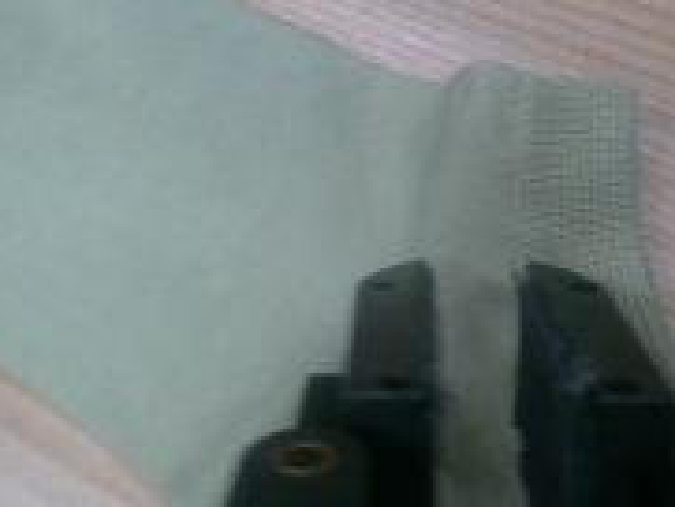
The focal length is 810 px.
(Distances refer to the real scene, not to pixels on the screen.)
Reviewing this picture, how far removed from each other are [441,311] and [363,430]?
0.033 m

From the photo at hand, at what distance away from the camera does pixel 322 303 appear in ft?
0.375

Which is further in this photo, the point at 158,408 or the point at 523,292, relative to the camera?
the point at 158,408

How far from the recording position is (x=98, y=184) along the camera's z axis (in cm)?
13.3

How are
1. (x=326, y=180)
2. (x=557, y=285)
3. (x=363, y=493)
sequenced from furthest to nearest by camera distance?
(x=326, y=180) → (x=557, y=285) → (x=363, y=493)

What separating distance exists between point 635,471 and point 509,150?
52 millimetres

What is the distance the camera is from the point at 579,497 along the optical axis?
72 mm

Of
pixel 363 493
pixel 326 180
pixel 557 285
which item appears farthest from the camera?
pixel 326 180

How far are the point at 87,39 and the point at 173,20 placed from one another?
0.015m

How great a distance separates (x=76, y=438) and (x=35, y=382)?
0.013 metres

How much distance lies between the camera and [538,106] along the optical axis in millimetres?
117

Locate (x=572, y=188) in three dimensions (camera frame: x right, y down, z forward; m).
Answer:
(0.032, -0.009, 0.109)

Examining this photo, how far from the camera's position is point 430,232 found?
0.362ft

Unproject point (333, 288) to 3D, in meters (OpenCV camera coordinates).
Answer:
(0.000, 0.005, 0.115)

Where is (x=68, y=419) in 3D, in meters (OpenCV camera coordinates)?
(-0.044, 0.027, 0.134)

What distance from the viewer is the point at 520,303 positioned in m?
0.096

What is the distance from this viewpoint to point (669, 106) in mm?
129

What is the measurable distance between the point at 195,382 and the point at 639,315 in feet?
0.220

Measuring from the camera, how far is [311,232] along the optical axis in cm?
11.9

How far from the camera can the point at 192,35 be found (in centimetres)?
14.6

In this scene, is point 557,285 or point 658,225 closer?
point 557,285

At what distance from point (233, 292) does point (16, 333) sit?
0.147ft

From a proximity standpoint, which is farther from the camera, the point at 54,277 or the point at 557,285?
the point at 54,277
